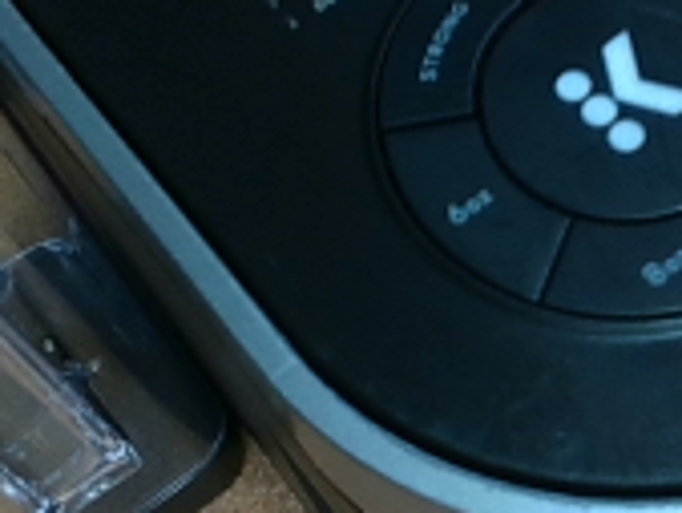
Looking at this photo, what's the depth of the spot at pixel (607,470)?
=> 140 mm
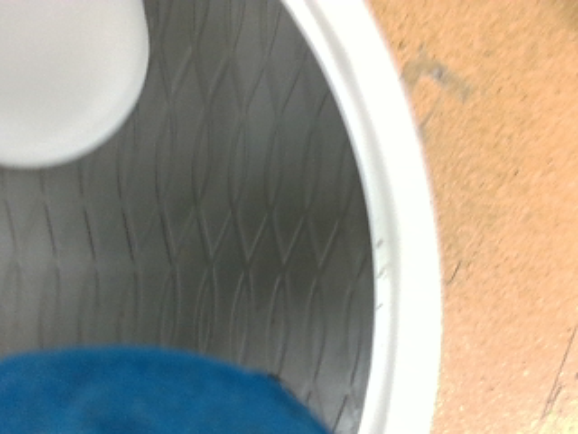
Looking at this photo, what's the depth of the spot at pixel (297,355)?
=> 151 mm
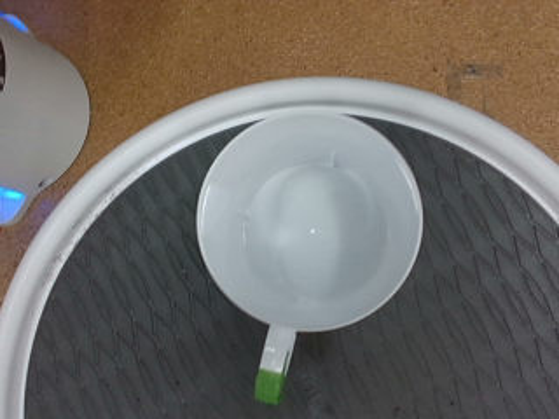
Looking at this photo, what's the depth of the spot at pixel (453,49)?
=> 440 mm
